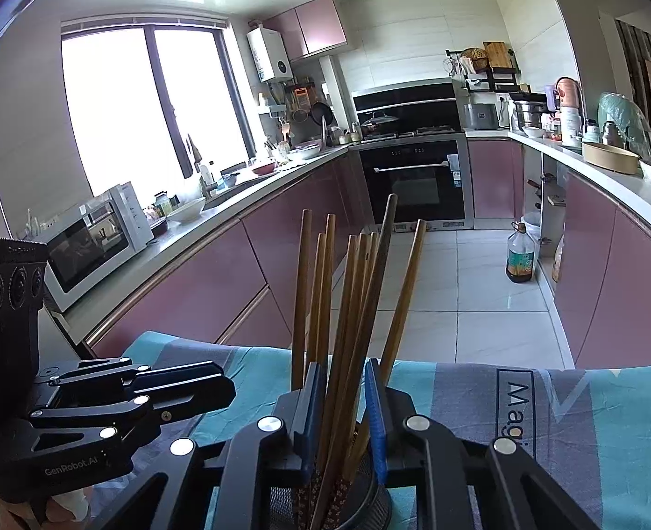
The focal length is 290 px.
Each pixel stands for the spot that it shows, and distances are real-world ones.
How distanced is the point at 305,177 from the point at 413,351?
1.104 metres

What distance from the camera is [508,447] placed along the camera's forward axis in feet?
0.171

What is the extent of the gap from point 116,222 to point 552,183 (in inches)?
74.07

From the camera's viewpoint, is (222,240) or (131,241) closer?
(131,241)

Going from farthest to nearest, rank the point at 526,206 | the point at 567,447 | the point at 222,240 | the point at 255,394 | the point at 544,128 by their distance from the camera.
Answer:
the point at 526,206 > the point at 544,128 > the point at 222,240 > the point at 255,394 > the point at 567,447

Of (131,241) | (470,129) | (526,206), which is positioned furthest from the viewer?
(470,129)

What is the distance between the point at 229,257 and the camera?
3.402ft

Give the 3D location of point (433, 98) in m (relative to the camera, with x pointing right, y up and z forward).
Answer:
(0.886, 1.463, 2.056)

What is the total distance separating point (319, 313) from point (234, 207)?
1.018 metres

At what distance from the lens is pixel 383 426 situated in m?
0.072

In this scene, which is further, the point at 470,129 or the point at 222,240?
the point at 470,129

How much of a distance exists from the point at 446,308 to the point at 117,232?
59.88 inches

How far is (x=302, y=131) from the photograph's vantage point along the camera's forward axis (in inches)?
97.76

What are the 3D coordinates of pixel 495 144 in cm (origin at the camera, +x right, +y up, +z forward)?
(119.9, 91.5, 169.1)

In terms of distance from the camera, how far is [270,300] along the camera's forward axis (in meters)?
1.247

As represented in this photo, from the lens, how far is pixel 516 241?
135.1 cm

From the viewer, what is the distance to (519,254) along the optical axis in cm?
134.1

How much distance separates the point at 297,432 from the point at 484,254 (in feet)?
6.616

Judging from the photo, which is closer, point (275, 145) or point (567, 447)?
point (567, 447)

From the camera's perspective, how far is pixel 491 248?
5.893ft

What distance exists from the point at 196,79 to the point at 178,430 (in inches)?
89.59

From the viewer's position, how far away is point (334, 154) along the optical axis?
6.391ft

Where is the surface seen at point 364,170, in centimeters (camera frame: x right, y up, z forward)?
(30.3, 77.1, 224.3)
